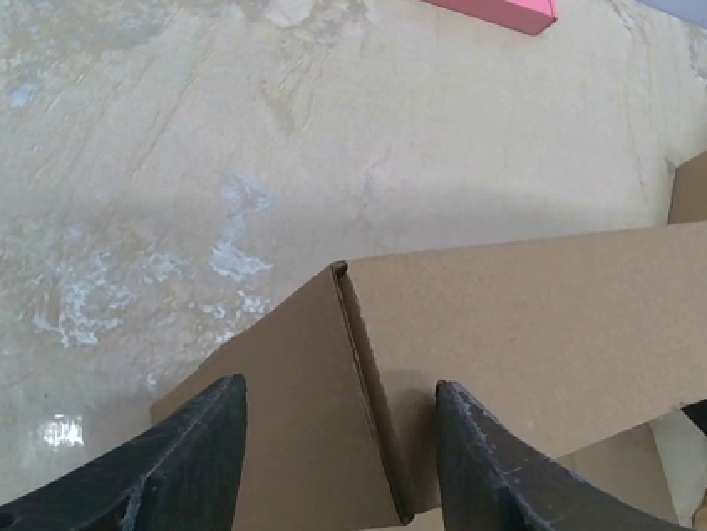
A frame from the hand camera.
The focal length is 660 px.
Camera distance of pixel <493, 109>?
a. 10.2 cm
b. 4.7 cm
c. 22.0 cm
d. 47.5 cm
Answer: d.
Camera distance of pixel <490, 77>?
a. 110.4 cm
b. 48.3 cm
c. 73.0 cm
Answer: b.
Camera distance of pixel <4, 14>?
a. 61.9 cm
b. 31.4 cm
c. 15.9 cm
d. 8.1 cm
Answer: b.
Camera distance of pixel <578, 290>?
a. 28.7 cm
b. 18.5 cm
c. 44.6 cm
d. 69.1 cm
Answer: b.
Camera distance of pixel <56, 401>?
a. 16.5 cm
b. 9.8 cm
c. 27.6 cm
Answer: c.
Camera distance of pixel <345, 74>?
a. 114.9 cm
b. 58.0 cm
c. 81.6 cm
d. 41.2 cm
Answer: d.
